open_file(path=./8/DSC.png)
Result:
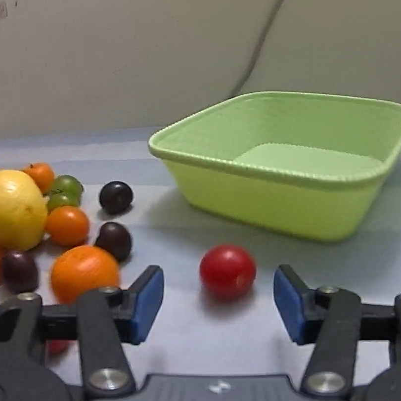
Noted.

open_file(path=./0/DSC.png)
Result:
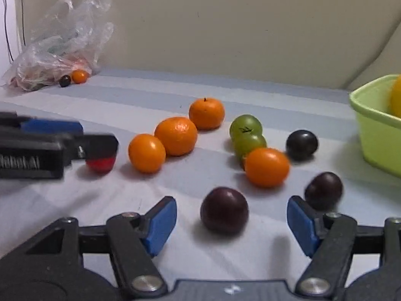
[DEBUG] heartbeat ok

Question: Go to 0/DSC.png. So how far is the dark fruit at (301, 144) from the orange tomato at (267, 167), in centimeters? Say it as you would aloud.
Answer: Five centimetres

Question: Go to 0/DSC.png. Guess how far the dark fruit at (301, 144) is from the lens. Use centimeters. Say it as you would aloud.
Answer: Twenty-three centimetres

